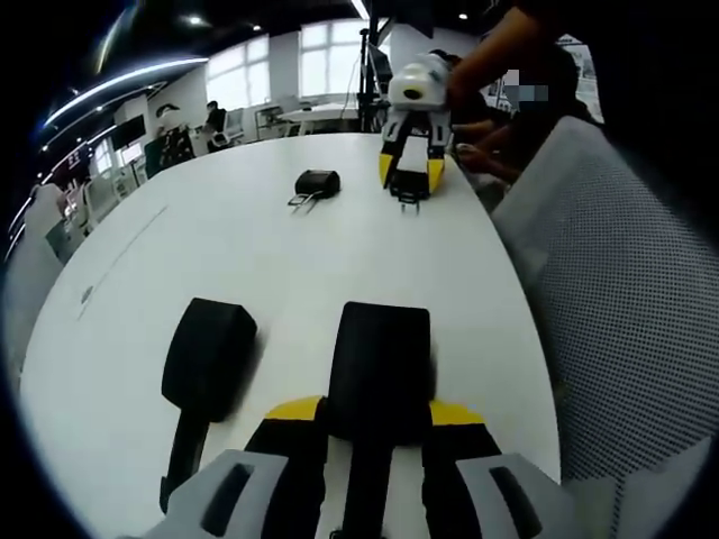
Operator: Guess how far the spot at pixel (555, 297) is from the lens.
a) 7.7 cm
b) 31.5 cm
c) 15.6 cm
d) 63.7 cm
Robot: c
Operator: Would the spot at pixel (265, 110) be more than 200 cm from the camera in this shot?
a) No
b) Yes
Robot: b
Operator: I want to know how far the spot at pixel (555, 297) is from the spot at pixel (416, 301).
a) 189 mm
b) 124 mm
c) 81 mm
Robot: b
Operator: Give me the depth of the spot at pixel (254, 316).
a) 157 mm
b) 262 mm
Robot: a
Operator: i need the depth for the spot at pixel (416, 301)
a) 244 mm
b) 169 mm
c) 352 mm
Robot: b
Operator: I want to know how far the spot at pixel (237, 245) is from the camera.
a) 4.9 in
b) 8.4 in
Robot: b
